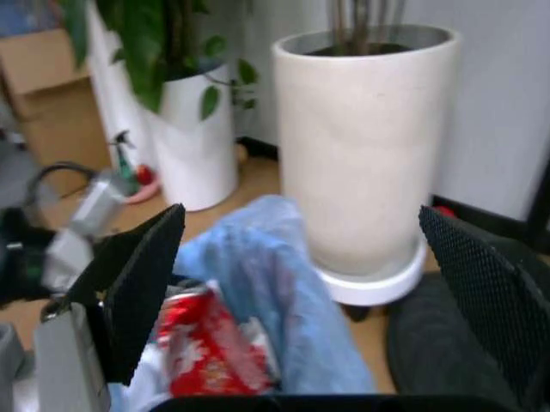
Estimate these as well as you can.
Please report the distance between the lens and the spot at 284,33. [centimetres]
~117.7 centimetres.
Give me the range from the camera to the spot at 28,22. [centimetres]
~153.1 centimetres.
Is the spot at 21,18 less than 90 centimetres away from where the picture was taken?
No.
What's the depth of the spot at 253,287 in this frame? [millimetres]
~315 millimetres.
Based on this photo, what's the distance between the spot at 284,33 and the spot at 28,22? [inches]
~57.5 inches.
